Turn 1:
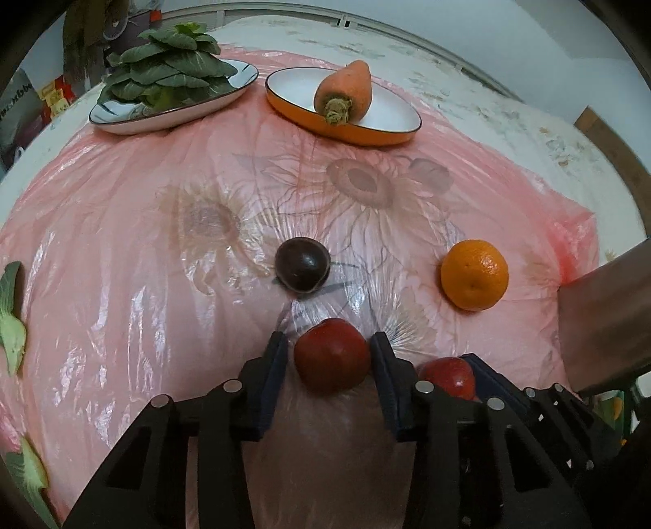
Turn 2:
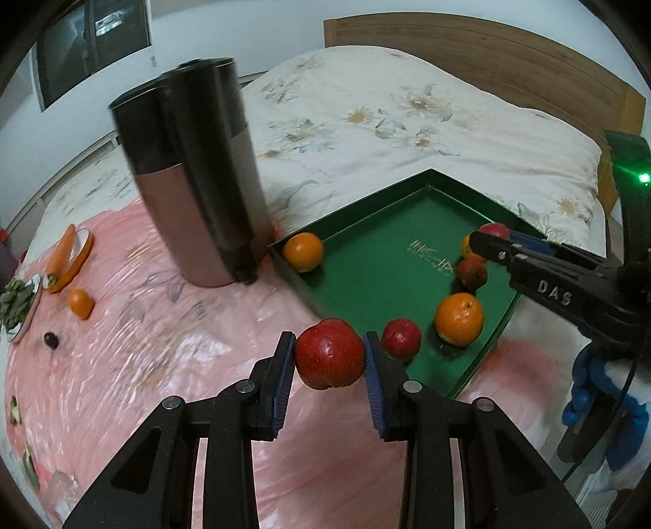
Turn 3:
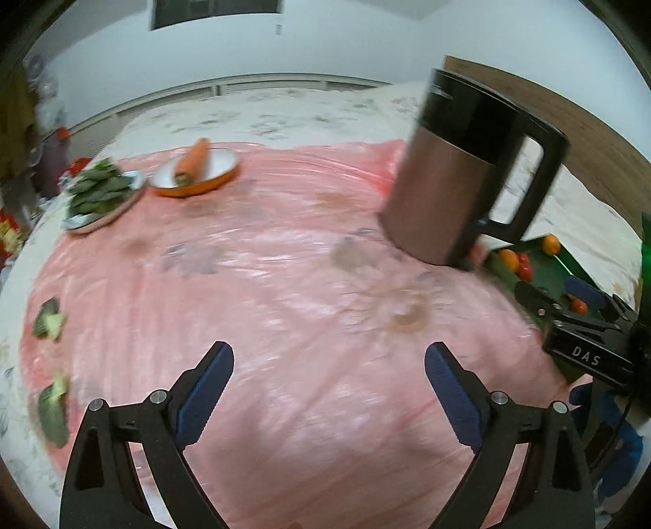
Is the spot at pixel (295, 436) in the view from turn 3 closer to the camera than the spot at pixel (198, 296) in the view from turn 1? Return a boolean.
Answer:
False
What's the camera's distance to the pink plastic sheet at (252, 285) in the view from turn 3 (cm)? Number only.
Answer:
23.7
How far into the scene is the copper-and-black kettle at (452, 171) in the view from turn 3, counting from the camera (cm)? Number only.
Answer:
22.9
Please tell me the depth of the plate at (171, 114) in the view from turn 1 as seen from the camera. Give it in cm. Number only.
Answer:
13.5
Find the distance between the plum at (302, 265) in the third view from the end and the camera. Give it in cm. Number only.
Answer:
10.7
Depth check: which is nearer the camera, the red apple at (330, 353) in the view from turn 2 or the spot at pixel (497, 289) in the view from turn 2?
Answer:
red apple at (330, 353) in the view from turn 2
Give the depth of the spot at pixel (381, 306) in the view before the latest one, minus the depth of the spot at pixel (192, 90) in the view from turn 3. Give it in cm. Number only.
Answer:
-98.3
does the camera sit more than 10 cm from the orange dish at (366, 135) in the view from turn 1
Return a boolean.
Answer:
True
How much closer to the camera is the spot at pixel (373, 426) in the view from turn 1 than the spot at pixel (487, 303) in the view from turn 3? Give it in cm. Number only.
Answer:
15.5
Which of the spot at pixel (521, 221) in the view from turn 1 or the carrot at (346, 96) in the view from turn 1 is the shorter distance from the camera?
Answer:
carrot at (346, 96) in the view from turn 1
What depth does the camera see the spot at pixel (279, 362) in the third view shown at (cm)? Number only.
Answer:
18.6
